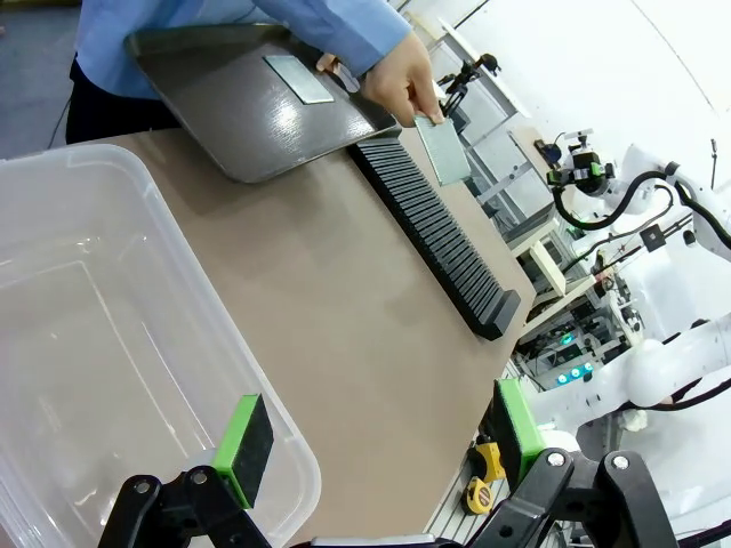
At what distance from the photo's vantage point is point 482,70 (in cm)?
319.1

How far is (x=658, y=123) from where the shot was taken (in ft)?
9.794

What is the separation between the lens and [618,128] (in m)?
3.177

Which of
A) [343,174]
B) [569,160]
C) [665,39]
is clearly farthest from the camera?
[665,39]

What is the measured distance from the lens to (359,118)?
68.0 centimetres

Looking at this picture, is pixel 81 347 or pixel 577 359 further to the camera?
pixel 577 359

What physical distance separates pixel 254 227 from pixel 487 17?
12.598ft

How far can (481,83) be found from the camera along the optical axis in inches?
139.03

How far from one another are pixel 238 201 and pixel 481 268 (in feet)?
1.737

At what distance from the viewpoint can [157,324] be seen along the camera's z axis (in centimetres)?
34.1

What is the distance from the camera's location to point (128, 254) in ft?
1.087

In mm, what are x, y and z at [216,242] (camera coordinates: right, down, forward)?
(-168, -43, 447)

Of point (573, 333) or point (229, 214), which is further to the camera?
point (573, 333)

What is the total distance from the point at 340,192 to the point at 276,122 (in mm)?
178

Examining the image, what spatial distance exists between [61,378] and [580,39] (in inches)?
164.74

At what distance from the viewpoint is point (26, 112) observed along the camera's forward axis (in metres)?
1.136

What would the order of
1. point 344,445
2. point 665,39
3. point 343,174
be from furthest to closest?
point 665,39, point 343,174, point 344,445

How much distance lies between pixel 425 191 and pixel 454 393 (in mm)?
426

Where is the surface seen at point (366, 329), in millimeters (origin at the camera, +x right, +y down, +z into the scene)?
(1, 65, 548)

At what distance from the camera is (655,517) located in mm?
63

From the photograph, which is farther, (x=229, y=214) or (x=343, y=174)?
(x=343, y=174)

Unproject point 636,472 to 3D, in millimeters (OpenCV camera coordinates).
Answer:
(67, 47, 78)

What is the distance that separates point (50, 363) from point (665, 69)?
4425 millimetres
